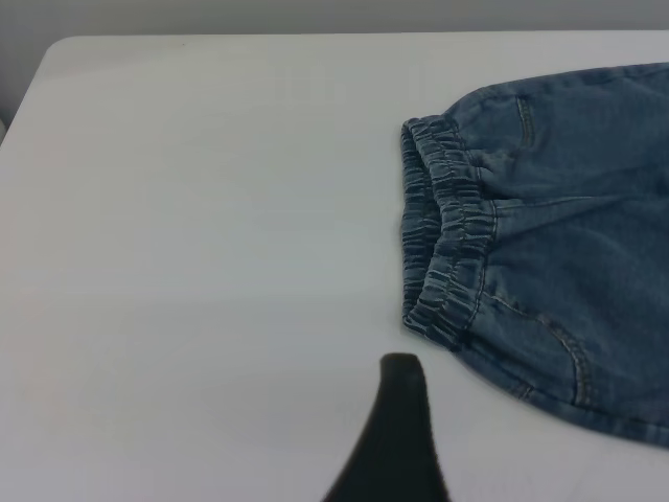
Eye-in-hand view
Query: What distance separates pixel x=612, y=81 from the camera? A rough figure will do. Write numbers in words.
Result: twenty-five inches
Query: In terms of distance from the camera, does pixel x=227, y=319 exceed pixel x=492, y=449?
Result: yes
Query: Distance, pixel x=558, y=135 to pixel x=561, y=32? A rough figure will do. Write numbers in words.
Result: seven inches
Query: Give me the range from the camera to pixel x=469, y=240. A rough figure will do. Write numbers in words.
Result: twenty inches
